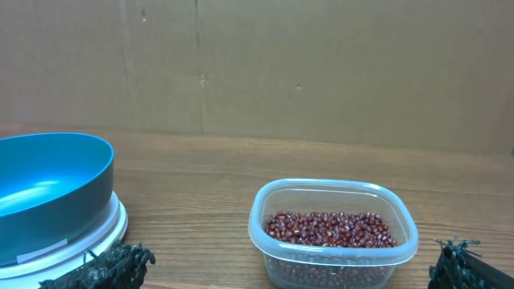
Prompt: Say someone nudges the blue bowl @ x=55, y=164 straight toward the middle of the picture. Would it slide left or right?
Response: Right

Prompt: If this photo were printed as a transparency, would the white scale @ x=49, y=263 appear on the left or right when viewed face-up?
Response: Left

